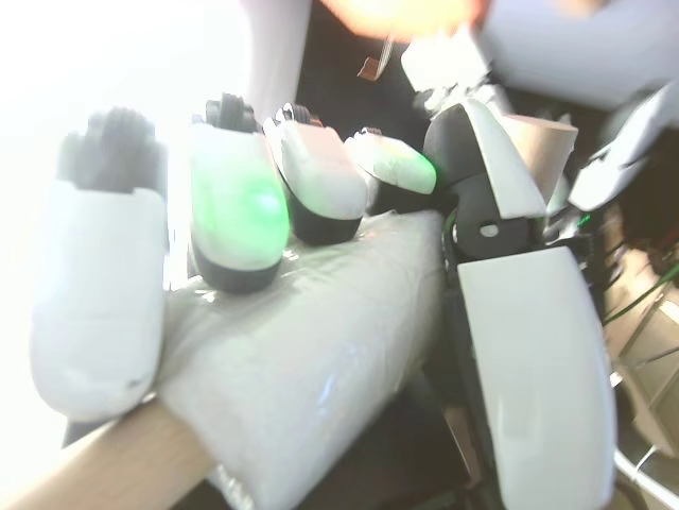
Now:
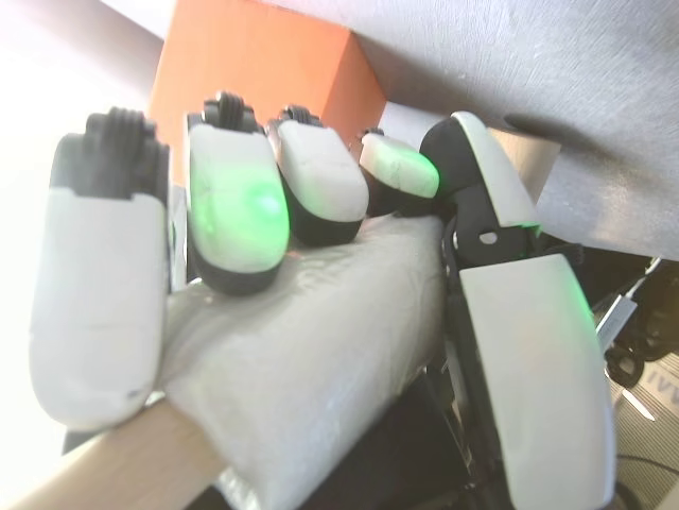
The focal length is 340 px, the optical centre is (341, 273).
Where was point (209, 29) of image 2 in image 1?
out of view
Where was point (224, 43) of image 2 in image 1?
out of view
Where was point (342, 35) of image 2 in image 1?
out of view
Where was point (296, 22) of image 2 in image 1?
out of view
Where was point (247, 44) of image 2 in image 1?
out of view
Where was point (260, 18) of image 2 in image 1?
out of view
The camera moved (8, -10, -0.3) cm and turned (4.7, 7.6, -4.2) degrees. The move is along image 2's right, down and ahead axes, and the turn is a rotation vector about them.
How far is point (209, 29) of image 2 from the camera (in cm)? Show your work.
Same point in image 1: out of view, so can't triangulate
Depth by eye ≈ 16.1 cm
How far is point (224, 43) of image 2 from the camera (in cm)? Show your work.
Same point in image 1: out of view, so can't triangulate
Depth by eye ≈ 16.1 cm
